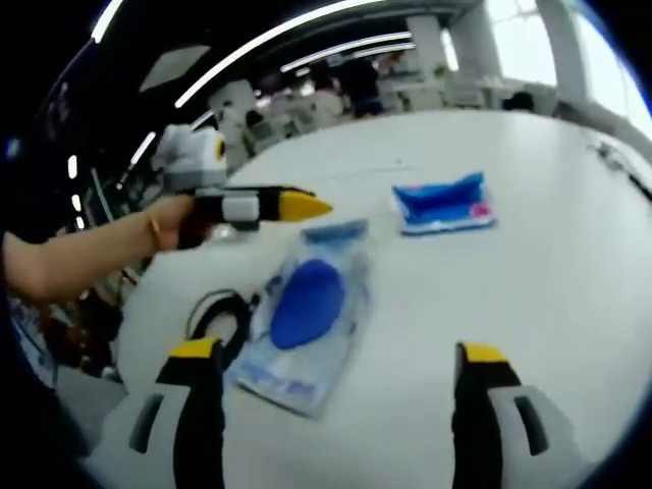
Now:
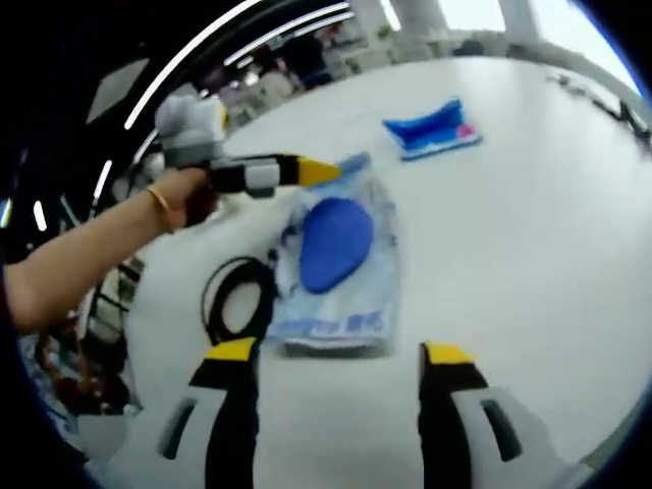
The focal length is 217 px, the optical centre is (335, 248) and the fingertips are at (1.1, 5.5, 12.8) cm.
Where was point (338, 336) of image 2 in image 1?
[279, 392]
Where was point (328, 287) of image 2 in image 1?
[288, 347]
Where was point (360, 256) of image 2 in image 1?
[322, 328]
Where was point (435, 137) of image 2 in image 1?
[445, 212]
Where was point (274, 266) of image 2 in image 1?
[253, 310]
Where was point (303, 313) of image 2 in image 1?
[261, 360]
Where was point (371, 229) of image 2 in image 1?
[339, 306]
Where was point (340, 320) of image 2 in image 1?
[285, 379]
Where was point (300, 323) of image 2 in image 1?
[255, 368]
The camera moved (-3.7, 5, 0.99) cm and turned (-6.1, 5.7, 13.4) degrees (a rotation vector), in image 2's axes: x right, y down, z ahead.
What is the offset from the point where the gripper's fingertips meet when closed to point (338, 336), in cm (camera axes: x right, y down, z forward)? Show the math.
Match in image 1: (279, 392)
Lens distortion: too large to triangulate
Depth by eye ≈ 14.2 cm
Right of the camera ≈ 0.2 cm
Down from the camera ≈ 6.1 cm
From the fingertips = (right, down, depth) − fingertips = (0.2, 6.1, 14.2) − (1.1, 5.5, 12.8) = (-0.9, 0.6, 1.4) cm
Between the fingers? maybe
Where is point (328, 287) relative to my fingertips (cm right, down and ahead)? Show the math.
Match in image 1: (288, 347)
Lens distortion: too large to triangulate
Depth by eye ≈ 18.1 cm
Right of the camera = (x − centre x) × depth ÷ focal length = (328 − 335) × 18.1 ÷ 217 = -0.6 cm
Down from the camera = (y − centre y) × depth ÷ focal length = (287 − 248) × 18.1 ÷ 217 = 3.3 cm
From the fingertips = (right, down, depth) − fingertips = (-0.6, 3.3, 18.1) − (1.1, 5.5, 12.8) = (-1.7, -2.2, 5.3) cm
Between the fingers? no
